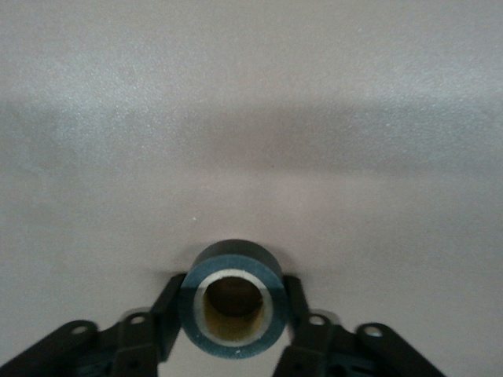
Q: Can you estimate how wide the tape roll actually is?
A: around 1.9 inches
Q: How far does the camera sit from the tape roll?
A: around 6.2 inches
